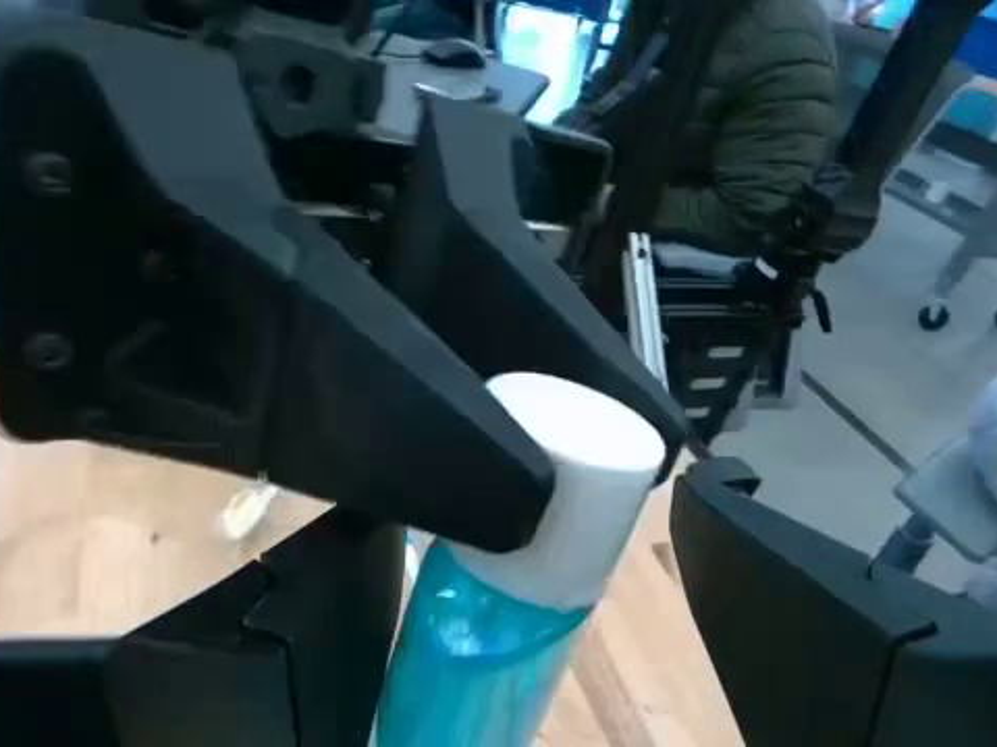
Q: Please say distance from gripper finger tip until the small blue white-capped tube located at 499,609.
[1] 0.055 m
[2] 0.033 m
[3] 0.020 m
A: 2
